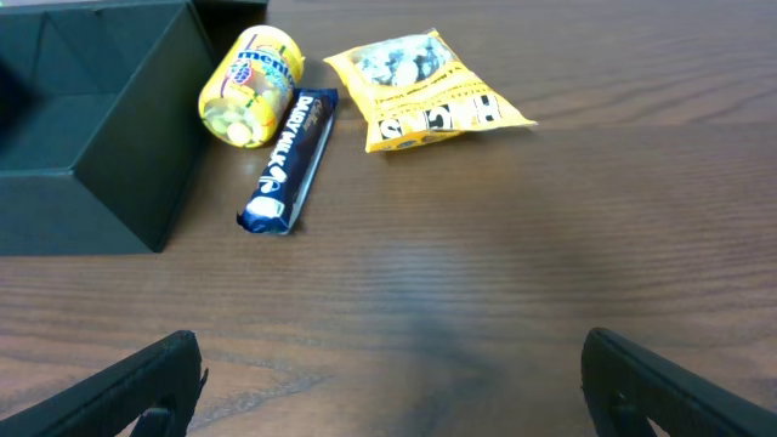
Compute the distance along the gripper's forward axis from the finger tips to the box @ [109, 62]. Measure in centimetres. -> 29.0 centimetres
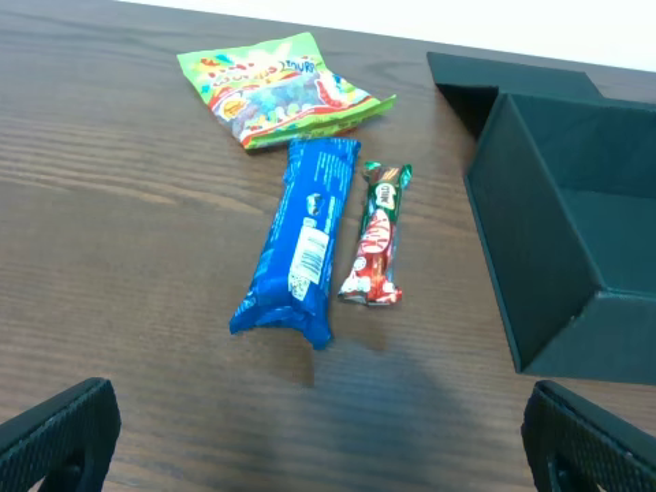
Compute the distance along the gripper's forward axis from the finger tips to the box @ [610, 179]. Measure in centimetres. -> 28.1 centimetres
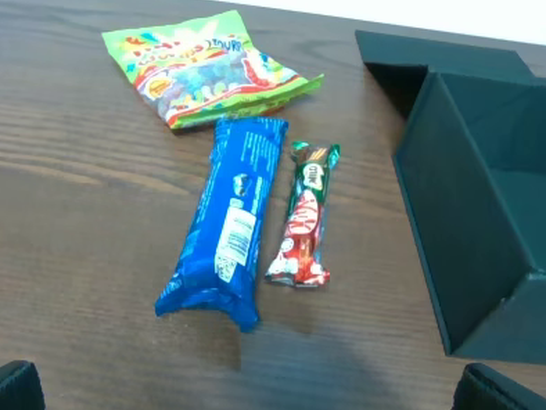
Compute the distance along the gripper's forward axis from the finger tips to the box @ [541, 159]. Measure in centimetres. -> 28.1 centimetres
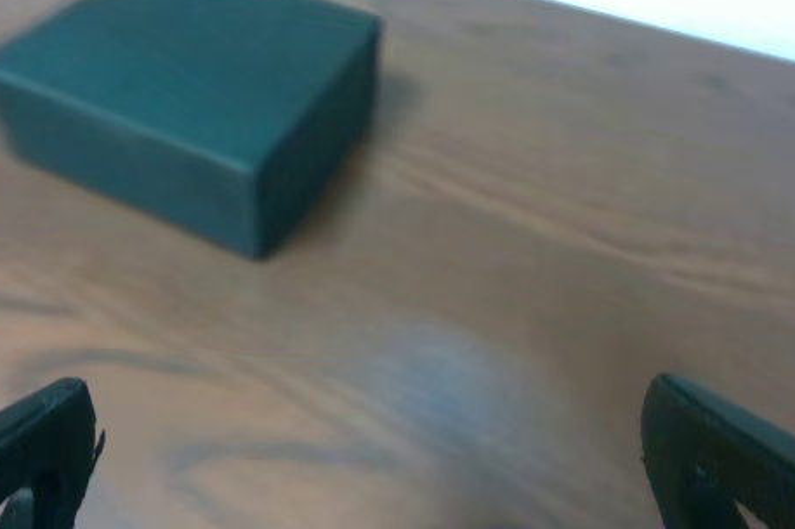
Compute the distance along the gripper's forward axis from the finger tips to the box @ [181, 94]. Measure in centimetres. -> 25.6 centimetres
